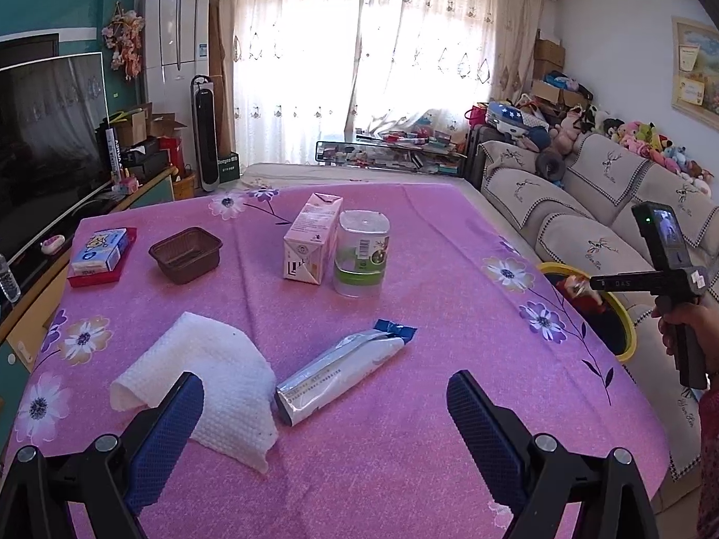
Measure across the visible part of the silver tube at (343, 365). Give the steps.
Physical size ~ 3.3 cm
Opposite edges: (330, 347), (357, 384)
Size in the image = sqrt((357 - 330)**2 + (384 - 347)**2) = 46 px
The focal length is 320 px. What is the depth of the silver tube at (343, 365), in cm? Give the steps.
Depth = focal length * physical size / size in the image = 320 * 3.3 / 46 = 23.0 cm
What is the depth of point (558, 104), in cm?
170.9
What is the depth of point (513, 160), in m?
1.822
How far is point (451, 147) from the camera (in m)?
2.398
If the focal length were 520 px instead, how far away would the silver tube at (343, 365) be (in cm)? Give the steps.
Depth = focal length * physical size / size in the image = 520 * 3.3 / 46 = 37.3 cm
